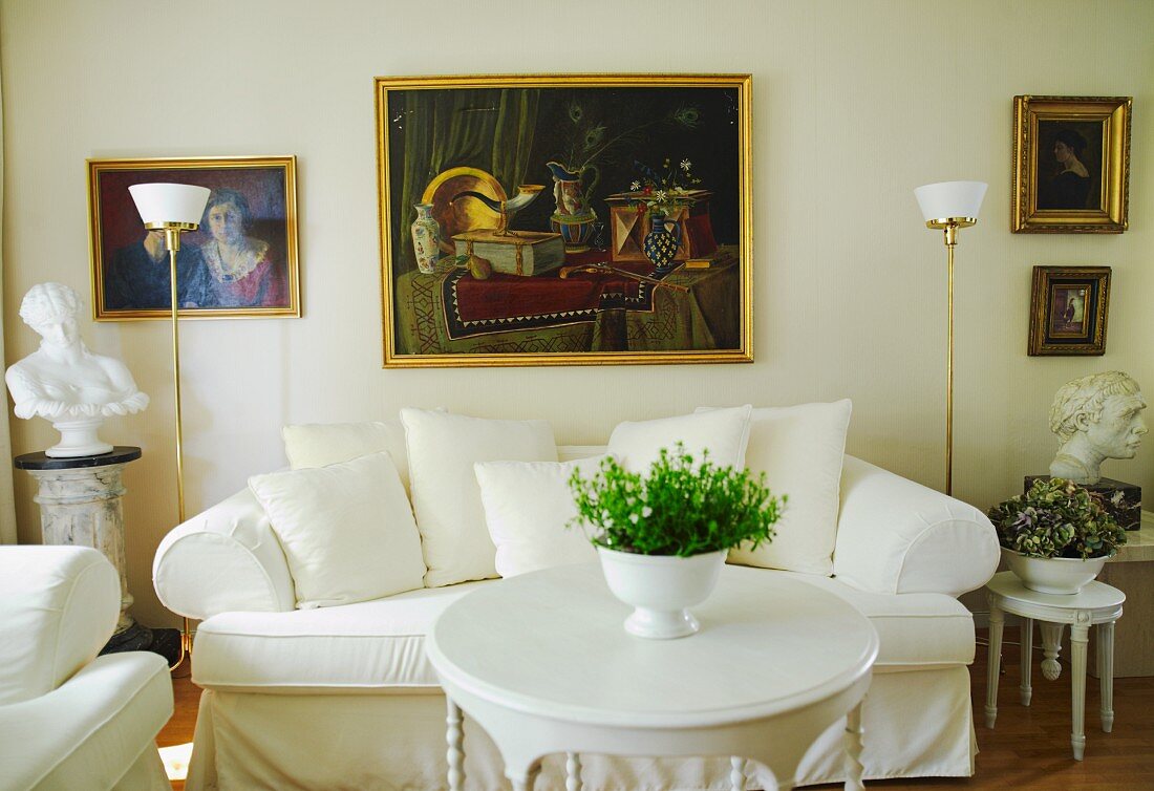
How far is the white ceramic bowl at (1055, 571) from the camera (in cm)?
243.6
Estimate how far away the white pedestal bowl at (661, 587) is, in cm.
146.4
